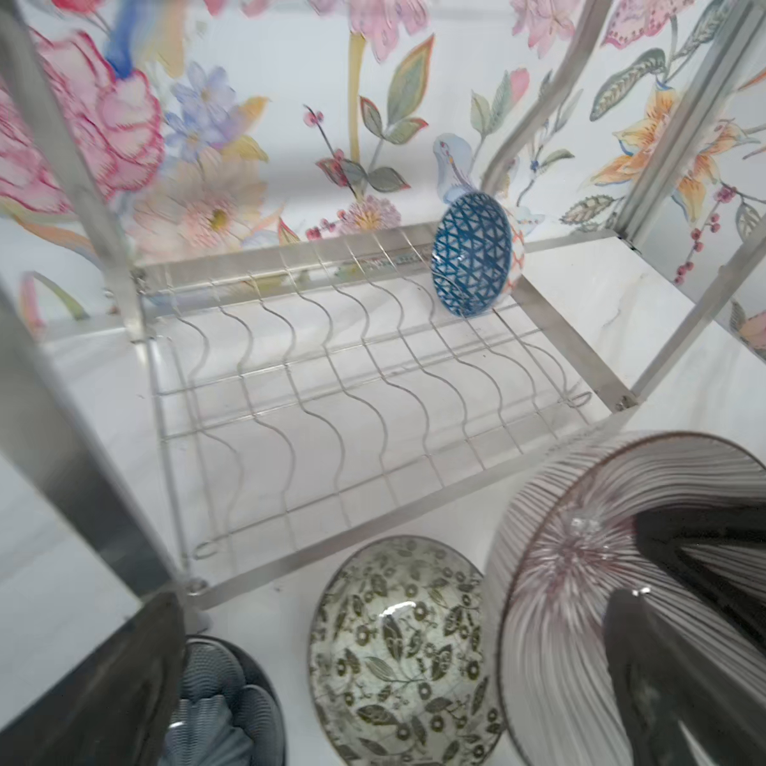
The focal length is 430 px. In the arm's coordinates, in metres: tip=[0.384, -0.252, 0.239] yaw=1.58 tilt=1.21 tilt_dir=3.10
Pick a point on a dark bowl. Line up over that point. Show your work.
Dark bowl: pixel (220, 703)
Spot straight below the gripper: (345, 724)
Gap right in the picture ≈ -0.069 m
Gap up in the picture ≈ 0.010 m
Picture right, in the arm's axes = (cos(yaw), sin(yaw)) = (cos(1.58), sin(1.58)) = (-0.009, 1.000)
Picture up, in the arm's axes = (-sin(yaw), cos(yaw)) = (-1.000, -0.009)
Move = gap right * picture right + gap up * picture up = -0.069 * (-0.009, 1.000) + 0.010 * (-1.000, -0.009) = (-0.009, -0.069) m
Goal = tip + move = (0.384, -0.252) + (-0.009, -0.069) = (0.375, -0.321) m
Distance to move = sqrt((-0.009)^2 + (-0.069)^2) = 0.070 m
Lined up before moving (within 0.02 m)? 0.070 >= 0.02, so no
